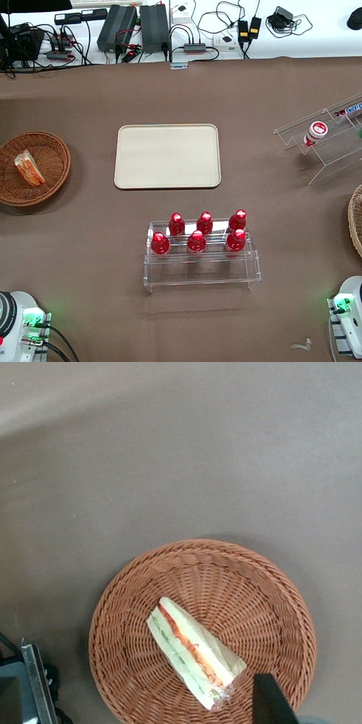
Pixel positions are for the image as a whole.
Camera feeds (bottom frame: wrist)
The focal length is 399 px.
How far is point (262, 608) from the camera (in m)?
0.549
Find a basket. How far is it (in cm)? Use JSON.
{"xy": [269, 595], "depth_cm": 53.8}
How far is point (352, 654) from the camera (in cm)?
56.2
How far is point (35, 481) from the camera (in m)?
0.554
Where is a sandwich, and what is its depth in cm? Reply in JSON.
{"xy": [195, 651], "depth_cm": 47.9}
